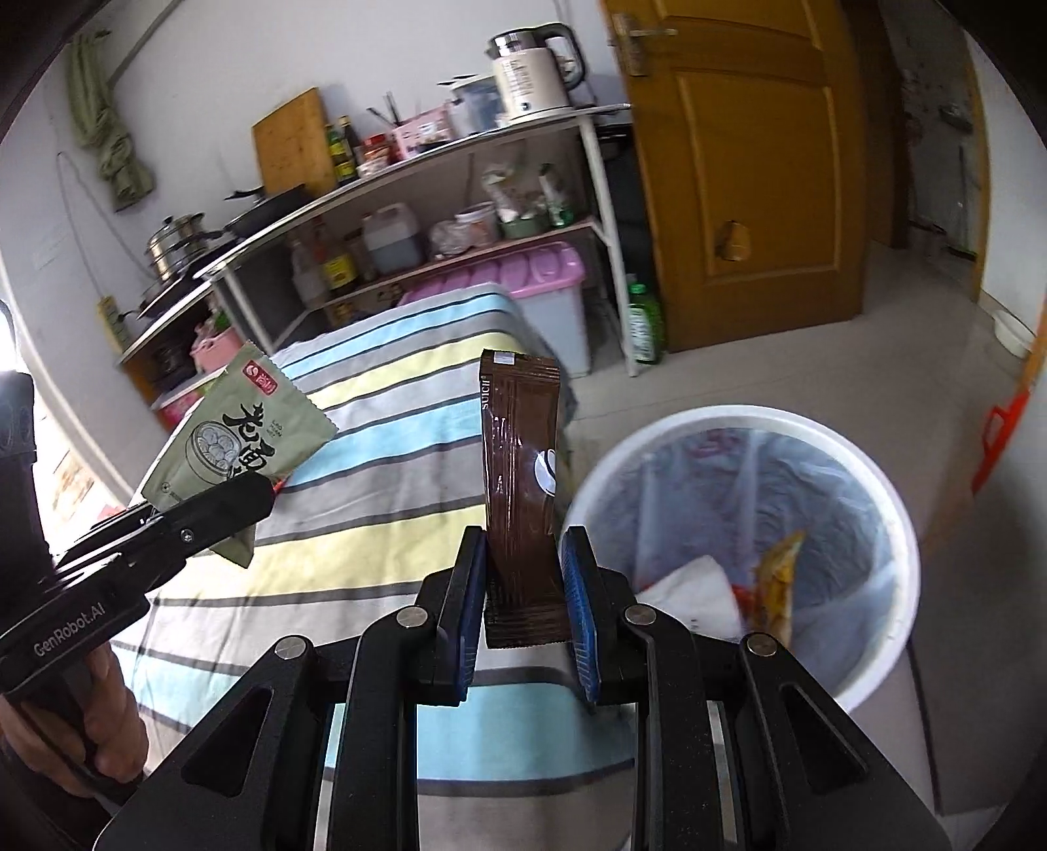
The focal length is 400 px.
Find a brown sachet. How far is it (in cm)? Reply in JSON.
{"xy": [524, 472], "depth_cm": 11.5}
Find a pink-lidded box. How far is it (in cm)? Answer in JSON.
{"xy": [524, 289], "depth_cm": 95.6}
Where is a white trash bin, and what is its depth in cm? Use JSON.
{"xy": [807, 502], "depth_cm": 27.5}
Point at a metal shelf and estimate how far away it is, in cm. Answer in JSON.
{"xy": [459, 171], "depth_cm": 109.1}
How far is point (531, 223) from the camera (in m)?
1.05
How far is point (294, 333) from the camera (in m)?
1.14
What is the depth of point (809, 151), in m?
0.68
